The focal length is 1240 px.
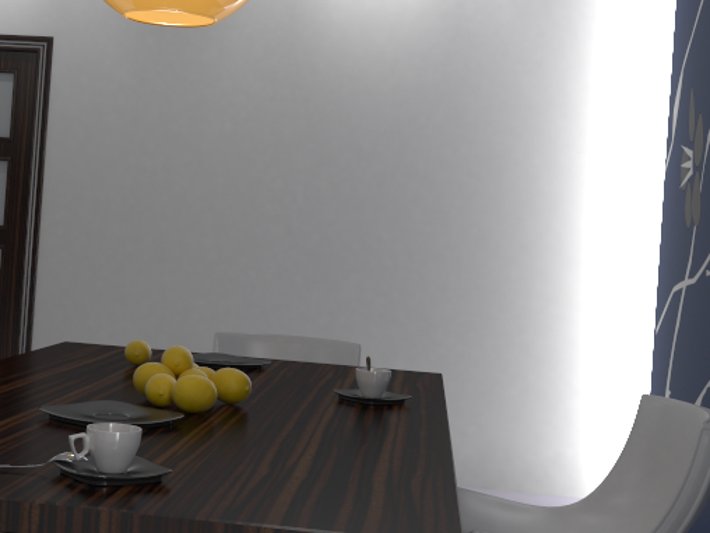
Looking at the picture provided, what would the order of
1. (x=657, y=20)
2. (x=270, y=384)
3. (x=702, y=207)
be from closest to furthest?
(x=270, y=384) < (x=702, y=207) < (x=657, y=20)

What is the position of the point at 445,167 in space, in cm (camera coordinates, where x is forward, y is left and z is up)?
(603, -43, 48)

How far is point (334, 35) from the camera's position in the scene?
19.8ft

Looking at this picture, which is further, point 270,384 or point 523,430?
point 523,430

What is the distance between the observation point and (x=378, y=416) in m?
2.65

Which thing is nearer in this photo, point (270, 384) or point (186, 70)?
point (270, 384)

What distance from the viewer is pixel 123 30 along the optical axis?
6.10 m

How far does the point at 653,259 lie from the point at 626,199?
307 millimetres

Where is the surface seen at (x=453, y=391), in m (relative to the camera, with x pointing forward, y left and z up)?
(6.05, -0.47, -0.59)

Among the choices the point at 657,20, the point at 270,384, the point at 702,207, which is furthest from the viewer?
the point at 657,20

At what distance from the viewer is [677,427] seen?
3.15 m

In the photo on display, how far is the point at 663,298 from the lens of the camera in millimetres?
5530

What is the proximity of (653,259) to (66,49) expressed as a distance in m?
3.04

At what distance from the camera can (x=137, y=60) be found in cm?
610

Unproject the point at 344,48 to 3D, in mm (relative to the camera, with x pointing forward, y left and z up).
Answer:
(6043, 52, 1066)

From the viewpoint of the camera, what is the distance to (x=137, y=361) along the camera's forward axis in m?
3.16

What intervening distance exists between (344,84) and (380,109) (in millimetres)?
217

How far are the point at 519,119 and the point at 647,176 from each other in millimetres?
653

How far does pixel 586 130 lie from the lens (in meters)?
5.99

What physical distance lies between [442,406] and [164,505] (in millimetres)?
1325

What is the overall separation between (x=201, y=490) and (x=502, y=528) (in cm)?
152

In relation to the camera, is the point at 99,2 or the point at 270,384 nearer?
the point at 270,384

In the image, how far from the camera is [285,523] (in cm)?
161
